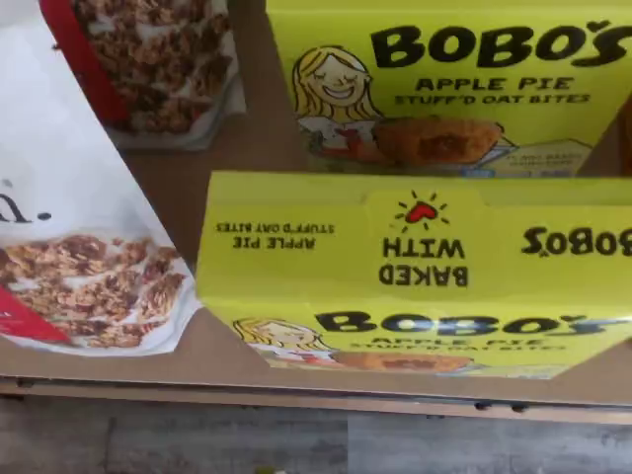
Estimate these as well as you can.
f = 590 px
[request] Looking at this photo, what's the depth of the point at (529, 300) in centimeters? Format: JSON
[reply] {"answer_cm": 19}
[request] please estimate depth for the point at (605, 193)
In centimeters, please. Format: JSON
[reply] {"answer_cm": 20}
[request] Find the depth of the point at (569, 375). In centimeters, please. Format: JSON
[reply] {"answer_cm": 32}
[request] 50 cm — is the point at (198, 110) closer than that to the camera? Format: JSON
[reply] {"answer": true}
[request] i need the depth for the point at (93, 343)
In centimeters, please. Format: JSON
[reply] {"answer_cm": 32}
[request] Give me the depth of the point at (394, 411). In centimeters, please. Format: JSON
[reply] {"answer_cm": 96}
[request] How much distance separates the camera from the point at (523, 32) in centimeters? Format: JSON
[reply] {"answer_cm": 23}
